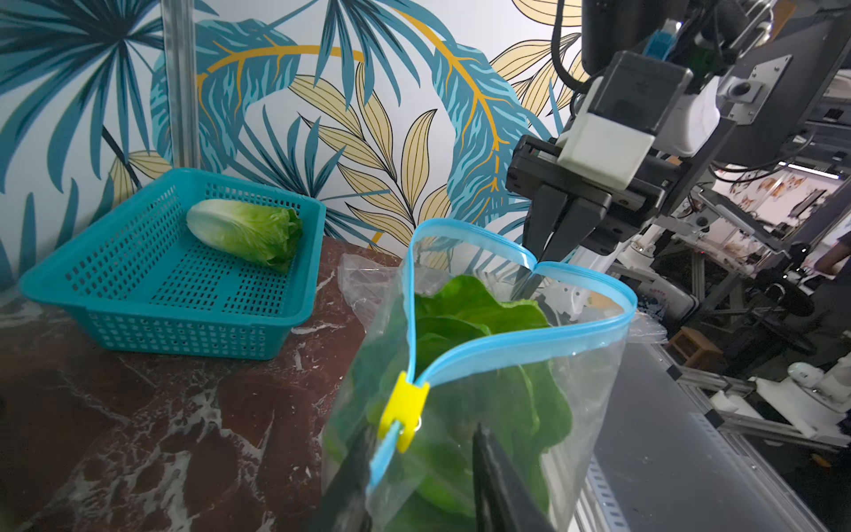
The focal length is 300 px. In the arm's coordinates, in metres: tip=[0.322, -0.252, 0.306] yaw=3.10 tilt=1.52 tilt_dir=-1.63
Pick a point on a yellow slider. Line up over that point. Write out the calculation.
Yellow slider: pixel (403, 409)
Going straight down, the gripper lands at: (424, 433)
Error right in the image ≈ -0.011 m
Error up in the image ≈ -0.005 m (as if seen from straight overhead; perspective puts the point's pixel above the landing spot)
Image right, in the arm's axes = (cos(yaw), sin(yaw)) = (cos(3.10), sin(3.10)) = (-0.999, 0.042)
Image up, in the arm's axes = (-sin(yaw), cos(yaw)) = (-0.042, -0.999)
Move = error right · image right + error up · image up = -0.011 · (-0.999, 0.042) + (-0.005) · (-0.042, -0.999) = (0.011, 0.005) m
New position = tip + move = (0.322, -0.252) + (0.011, 0.005) = (0.333, -0.247) m
Length of the move = √(0.011² + 0.005²) = 0.012 m
Already lined up (within 0.02 m)? 0.012 < 0.02, so yes
